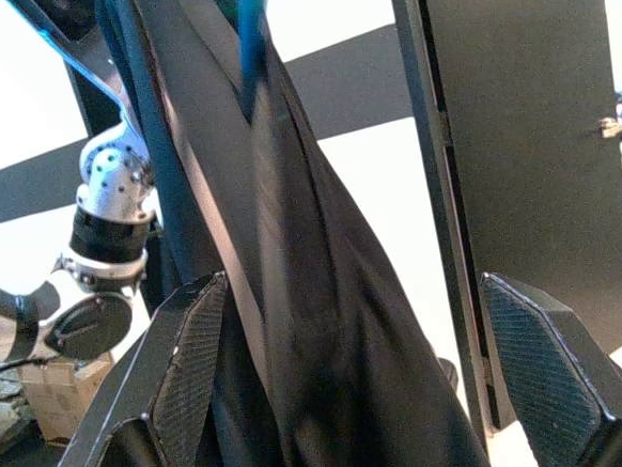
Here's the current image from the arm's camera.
The estimated distance from the surface at <211, 276> to the surface at <329, 47> is 0.88 meters.
In this photo, of the surface at <532, 395> and the surface at <329, 47>, the one closer to the camera is the surface at <532, 395>.
Depth-wise, of the surface at <160, 346> and the surface at <211, 276>, the nearer is the surface at <160, 346>.
